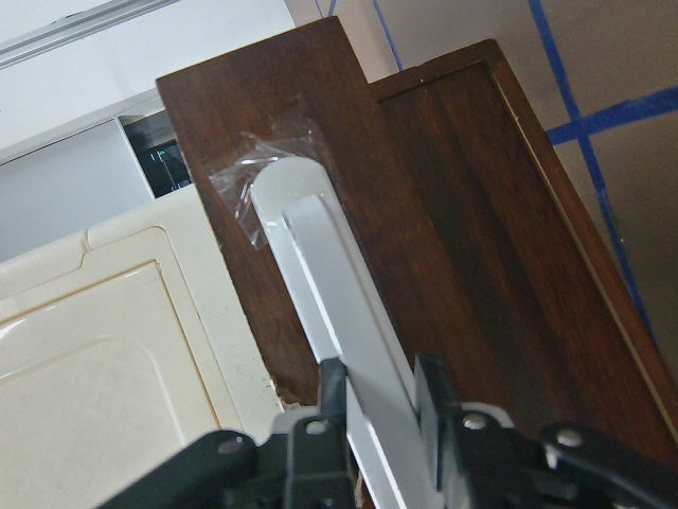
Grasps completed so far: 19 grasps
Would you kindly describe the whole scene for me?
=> A black gripper is positioned around a long white bar with a rounded end, which is over dark brown wooden pieces. A glossy cream-coloured panel is on the left, and a brown surface marked with blue tape lines is on the right. Some clear, crinkled plastic film is near the rounded end of the bar.
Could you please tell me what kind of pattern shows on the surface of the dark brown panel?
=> A streaky wood grain
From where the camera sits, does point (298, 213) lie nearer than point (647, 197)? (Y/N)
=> Y
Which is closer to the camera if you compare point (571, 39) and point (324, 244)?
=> point (324, 244)
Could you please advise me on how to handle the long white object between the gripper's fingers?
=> Grip it firmly by its raised central ridge and move it slowly so that it doesn't twist or knock the wood.
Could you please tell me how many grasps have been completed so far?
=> So far, 19 grasps have been completed.
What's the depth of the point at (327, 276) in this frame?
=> about 5.8 inches
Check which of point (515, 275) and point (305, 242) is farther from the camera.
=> point (515, 275)
